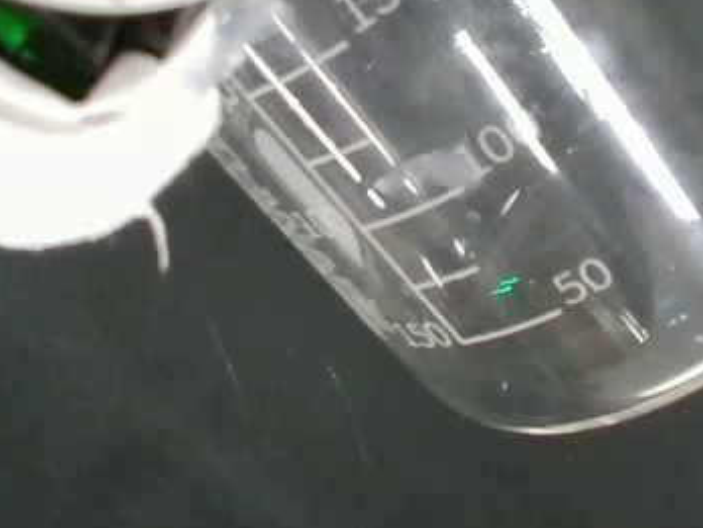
1. Which of the spot at (572,454) or the spot at (190,498) is the shorter distance from the camera?
1. the spot at (190,498)
2. the spot at (572,454)
1.
2. How far off is the spot at (168,245) from the spot at (544,482)?
1. 26.1 inches
2. 5.9 inches
3. 15.9 inches
4. 9.7 inches
2.
3. How far is the spot at (160,397) from where the picture was taken?
1. 11.4 inches
2. 5.6 inches
1.
